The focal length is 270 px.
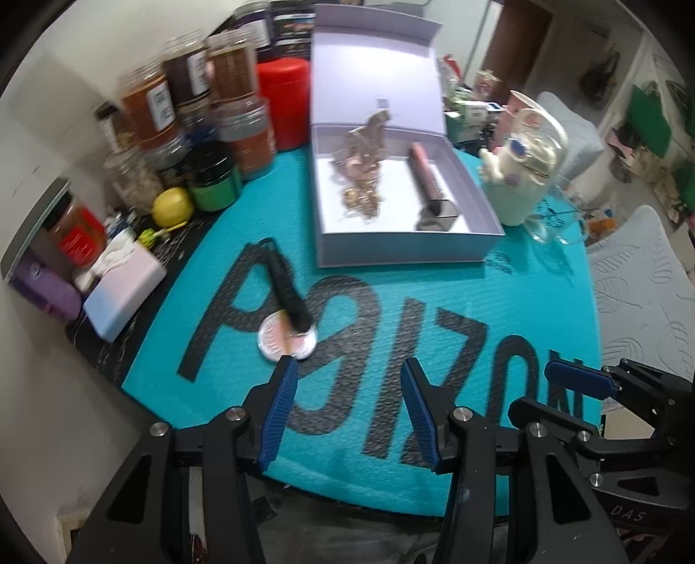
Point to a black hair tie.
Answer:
[282,284]

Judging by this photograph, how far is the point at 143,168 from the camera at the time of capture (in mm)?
267

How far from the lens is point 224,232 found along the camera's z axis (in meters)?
0.31

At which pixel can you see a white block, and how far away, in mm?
(124,295), 229 mm

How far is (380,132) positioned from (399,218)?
0.399 ft

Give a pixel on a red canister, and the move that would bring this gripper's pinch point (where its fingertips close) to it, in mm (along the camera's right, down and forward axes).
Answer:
(282, 100), offset (-93, -319, 179)

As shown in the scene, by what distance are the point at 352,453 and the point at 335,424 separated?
3.2 cm

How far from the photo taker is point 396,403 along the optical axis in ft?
0.79

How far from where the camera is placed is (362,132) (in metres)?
0.31

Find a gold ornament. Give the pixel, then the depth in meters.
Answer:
[363,148], 0.326 meters

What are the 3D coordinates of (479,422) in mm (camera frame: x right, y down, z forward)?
(42, 41, 70)

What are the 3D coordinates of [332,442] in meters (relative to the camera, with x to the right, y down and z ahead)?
(-0.012, 0.136, 0.217)

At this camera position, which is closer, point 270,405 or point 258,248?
point 270,405

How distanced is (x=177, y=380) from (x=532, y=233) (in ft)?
1.79

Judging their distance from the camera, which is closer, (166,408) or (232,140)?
(166,408)

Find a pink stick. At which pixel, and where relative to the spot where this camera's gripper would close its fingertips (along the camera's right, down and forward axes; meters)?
[424, 174], offset (0.114, -0.209, 0.219)

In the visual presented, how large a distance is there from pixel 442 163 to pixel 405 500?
476 mm

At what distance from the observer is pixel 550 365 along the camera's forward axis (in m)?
0.14

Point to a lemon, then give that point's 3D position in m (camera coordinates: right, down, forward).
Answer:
[173,206], at (-0.221, -0.111, 0.276)

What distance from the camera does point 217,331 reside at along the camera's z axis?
0.25 metres

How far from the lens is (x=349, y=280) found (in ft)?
0.97

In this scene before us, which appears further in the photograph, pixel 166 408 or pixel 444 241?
pixel 444 241

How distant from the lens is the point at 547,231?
342 mm
